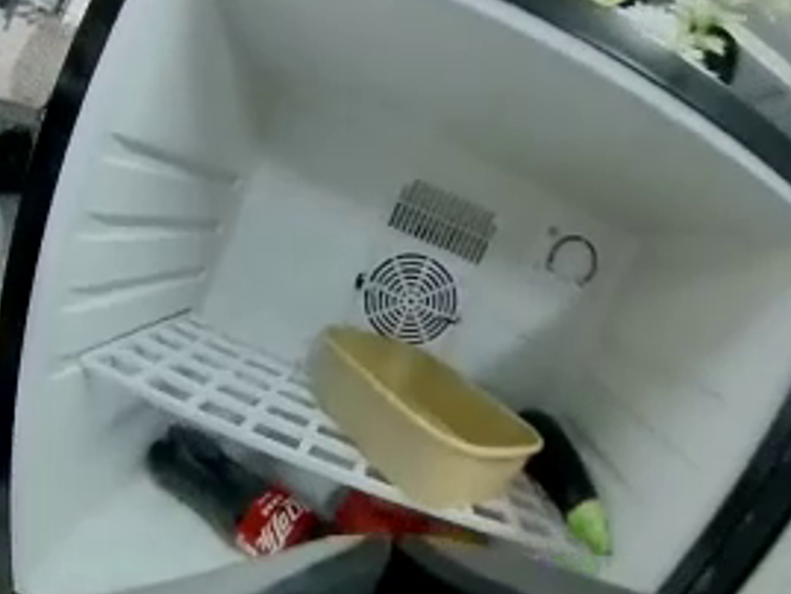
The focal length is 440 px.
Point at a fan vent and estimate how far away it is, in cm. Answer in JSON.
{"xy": [410, 298], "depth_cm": 39.4}
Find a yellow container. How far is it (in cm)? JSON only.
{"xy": [436, 433], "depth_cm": 23.6}
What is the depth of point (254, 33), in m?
0.252
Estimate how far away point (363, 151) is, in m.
0.370
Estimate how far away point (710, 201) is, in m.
0.223
